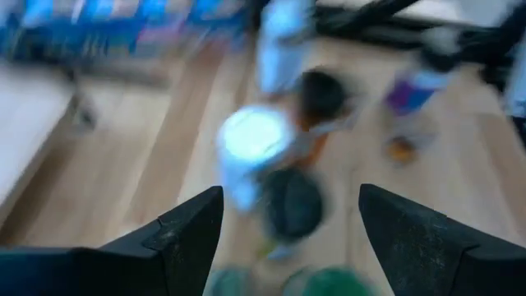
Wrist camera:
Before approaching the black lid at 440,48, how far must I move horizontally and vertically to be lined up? right by 16.2 cm; up by 6.1 cm
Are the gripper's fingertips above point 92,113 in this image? no
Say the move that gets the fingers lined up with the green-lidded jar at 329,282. right by 2.3 cm; down by 5.6 cm
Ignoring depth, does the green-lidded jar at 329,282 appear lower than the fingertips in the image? yes
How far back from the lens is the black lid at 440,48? 25.9 cm
